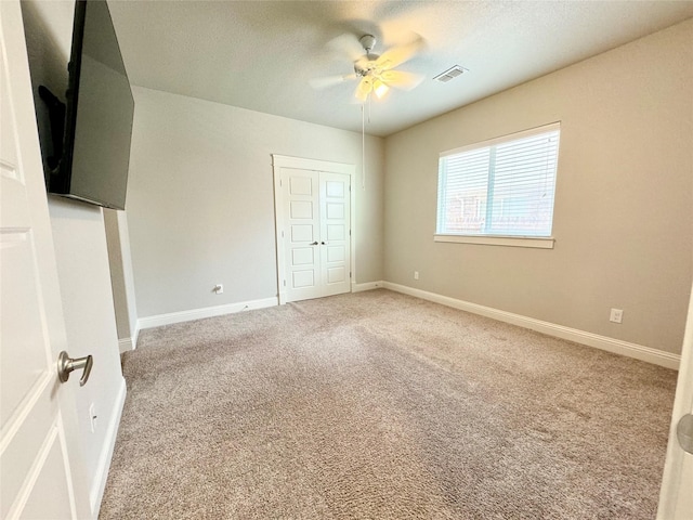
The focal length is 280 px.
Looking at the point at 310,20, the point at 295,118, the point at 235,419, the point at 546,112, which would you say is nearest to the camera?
the point at 235,419

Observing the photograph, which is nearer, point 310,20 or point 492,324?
point 310,20

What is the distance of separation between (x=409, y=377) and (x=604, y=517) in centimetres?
119

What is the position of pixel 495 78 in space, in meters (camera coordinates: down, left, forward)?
(-1.87, -1.53, 2.87)

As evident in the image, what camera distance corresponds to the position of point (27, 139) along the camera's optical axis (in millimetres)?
617

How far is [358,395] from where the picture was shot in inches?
76.8

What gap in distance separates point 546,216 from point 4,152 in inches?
145

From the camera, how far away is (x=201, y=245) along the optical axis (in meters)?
3.50

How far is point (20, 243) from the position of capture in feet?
1.80

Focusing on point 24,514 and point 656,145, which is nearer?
point 24,514

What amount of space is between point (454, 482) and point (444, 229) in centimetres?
328

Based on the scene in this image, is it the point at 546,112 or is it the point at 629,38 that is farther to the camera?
the point at 546,112

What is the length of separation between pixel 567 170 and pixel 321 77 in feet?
8.58

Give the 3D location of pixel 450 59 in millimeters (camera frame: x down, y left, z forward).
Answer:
(-1811, -942, 2512)

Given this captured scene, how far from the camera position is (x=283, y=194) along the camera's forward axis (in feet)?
13.1

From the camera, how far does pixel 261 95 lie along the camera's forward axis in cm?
323

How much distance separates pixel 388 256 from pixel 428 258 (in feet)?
3.06

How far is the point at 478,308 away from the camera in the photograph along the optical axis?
3635 mm

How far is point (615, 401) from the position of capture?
1.87 metres

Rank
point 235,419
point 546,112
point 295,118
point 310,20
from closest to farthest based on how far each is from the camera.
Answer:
point 235,419 < point 310,20 < point 546,112 < point 295,118

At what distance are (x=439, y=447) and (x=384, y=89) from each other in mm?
2679

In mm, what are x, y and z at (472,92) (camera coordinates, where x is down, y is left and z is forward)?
(-1914, -1443, 3188)

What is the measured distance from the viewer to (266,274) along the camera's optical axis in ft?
13.2
